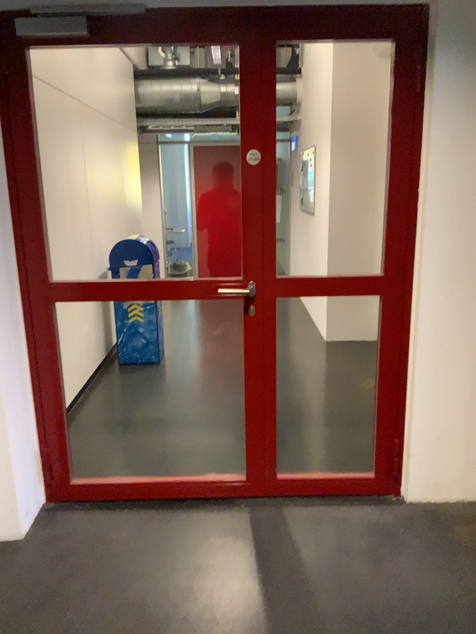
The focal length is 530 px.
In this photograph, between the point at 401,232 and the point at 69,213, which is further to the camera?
the point at 69,213

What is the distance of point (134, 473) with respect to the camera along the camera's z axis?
2.82 m

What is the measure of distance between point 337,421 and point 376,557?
1320 millimetres

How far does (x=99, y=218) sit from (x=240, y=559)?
126 inches

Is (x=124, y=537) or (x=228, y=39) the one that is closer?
(x=228, y=39)

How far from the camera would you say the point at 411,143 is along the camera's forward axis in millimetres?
2211

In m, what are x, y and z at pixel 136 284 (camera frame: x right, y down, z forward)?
(-0.46, -0.14, 2.37)

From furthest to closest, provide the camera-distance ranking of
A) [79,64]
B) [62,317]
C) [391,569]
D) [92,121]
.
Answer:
[92,121]
[79,64]
[62,317]
[391,569]

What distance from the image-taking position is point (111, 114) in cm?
487

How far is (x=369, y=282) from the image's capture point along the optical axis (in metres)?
2.42

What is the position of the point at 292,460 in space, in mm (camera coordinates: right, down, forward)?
(296, 805, 2928)

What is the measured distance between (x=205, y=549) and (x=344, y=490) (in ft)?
2.50

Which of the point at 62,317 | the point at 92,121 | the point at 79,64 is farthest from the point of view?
the point at 92,121

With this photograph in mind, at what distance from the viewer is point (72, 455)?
2.98 m

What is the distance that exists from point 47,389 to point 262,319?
1.05 m

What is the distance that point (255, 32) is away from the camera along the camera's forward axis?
2113 mm

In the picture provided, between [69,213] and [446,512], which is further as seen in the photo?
[69,213]

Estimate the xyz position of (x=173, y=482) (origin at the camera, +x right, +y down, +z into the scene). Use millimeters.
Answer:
(-327, 839, 2645)

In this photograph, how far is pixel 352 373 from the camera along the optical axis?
4.34 metres

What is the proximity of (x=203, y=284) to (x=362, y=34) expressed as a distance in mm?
1214

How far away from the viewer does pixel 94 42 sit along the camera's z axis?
6.91 feet

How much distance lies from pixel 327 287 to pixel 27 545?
1734 mm

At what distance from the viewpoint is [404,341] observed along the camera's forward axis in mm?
2412
